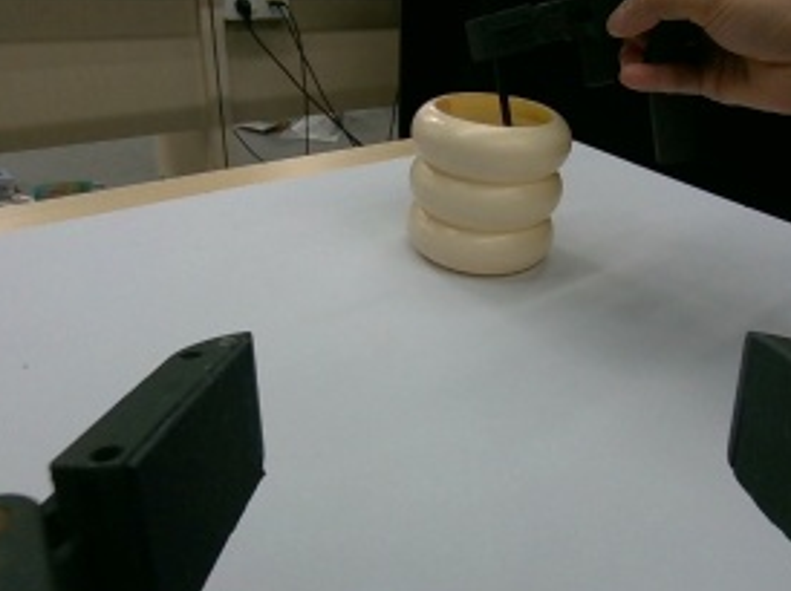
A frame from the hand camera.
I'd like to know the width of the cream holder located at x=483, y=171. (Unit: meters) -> About 0.097 m
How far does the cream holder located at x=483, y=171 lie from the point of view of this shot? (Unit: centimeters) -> About 37.2 cm
